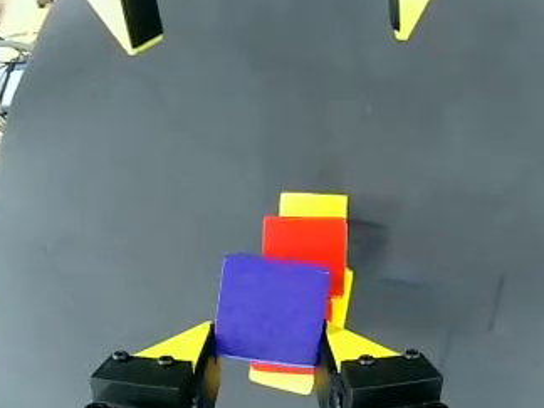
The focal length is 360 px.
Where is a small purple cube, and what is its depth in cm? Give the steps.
Location: (274, 301)
Edge pixels: (219, 302), (325, 318)
Apparent span = sqrt((325 - 219)^2 + (318 - 302)^2) = 107 px
Physical span ≈ 2.9 cm
Depth = focal length * physical span / apparent span = 360 * 2.9 / 107 = 9.8 cm
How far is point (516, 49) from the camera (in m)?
0.238
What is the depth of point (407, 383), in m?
0.065
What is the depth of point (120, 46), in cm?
29.1
